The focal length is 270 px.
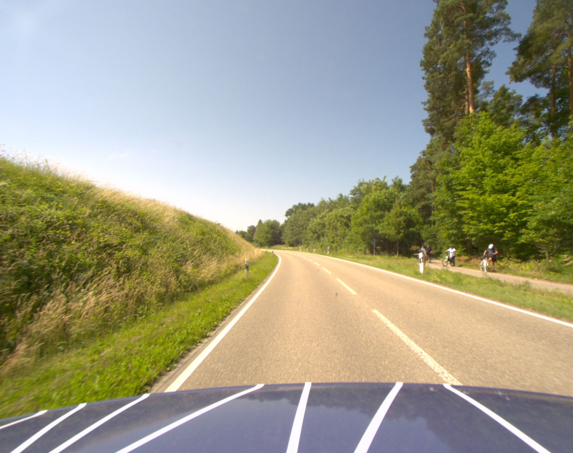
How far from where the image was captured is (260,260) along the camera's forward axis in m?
28.2

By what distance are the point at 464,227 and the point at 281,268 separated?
1475cm

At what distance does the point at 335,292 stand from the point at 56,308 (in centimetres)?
715

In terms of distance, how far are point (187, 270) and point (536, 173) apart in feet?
69.2

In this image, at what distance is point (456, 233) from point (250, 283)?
20.5 metres

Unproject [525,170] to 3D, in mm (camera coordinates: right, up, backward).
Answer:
(15216, 3534, -16203)

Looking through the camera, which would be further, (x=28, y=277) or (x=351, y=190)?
(x=351, y=190)

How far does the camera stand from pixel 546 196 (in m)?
13.5

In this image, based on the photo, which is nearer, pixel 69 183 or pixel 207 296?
pixel 207 296

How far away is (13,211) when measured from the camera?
6.79 metres

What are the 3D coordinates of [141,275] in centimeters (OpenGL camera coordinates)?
(-432, -151, -847)

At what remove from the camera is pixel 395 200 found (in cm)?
3552

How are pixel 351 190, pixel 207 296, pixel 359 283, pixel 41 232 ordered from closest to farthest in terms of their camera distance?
pixel 41 232, pixel 207 296, pixel 359 283, pixel 351 190

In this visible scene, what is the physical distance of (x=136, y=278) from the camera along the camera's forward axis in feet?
25.0

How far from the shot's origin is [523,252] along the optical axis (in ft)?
54.5

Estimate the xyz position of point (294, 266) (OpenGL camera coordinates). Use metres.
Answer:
(0.77, -3.13, -20.61)

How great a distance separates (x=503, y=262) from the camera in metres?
18.9

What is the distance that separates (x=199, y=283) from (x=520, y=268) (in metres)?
18.6

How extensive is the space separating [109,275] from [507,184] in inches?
865

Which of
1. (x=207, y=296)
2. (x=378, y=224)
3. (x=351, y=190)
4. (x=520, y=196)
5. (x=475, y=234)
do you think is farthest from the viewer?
(x=351, y=190)

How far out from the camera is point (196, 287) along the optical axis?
985cm

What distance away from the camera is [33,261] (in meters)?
5.76
